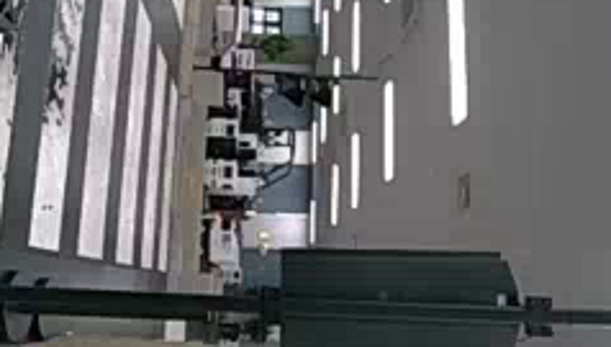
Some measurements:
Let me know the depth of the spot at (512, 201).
12.5 ft
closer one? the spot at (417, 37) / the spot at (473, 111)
the spot at (473, 111)
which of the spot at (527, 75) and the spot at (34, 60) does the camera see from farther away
the spot at (527, 75)
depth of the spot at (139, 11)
14.9 ft
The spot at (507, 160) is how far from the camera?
12.9 ft
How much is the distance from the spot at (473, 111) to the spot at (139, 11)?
9.2 ft
